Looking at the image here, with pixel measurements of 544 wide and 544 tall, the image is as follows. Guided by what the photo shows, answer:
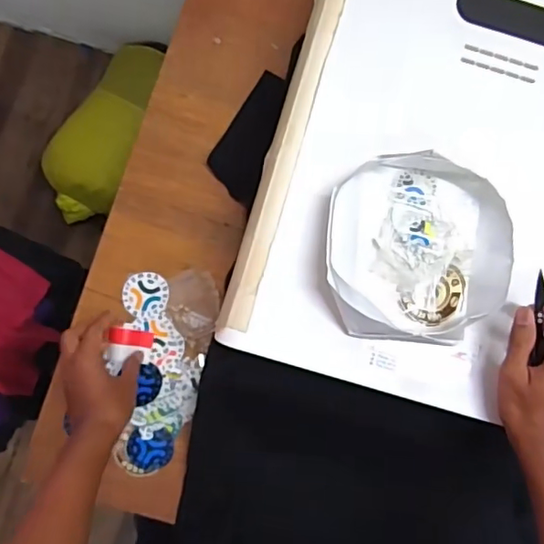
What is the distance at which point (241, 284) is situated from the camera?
0.557m

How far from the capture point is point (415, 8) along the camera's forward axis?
1.950 ft

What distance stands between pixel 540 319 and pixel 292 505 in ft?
1.291

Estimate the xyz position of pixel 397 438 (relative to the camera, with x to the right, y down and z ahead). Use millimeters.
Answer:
(163, 217, 687)

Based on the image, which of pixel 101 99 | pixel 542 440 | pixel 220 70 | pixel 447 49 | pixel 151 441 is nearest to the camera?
pixel 542 440

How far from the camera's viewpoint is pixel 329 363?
547mm

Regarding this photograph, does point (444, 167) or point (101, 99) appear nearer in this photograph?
point (444, 167)

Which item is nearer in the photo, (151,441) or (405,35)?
(405,35)

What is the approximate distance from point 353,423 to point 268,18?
1.858 feet

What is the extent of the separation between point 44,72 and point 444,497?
5.227 feet

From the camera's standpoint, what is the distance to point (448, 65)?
58.8 centimetres

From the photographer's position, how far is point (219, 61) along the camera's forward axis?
0.780m

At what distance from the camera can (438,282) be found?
54.3 centimetres

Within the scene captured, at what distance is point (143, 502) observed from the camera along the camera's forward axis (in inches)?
27.14

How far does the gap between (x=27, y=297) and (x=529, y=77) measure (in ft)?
2.694

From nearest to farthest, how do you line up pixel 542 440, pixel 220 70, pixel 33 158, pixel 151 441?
pixel 542 440, pixel 151 441, pixel 220 70, pixel 33 158

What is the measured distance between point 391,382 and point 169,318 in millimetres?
308

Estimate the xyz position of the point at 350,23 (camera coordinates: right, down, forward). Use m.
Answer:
(0.085, -0.260, 0.593)

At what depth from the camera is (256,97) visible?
75.5 cm

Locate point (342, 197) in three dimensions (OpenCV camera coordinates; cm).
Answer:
(7.1, -7.2, 54.1)

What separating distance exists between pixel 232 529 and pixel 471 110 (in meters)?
0.564

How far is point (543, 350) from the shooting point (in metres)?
0.494

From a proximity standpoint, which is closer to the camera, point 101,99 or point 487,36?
point 487,36
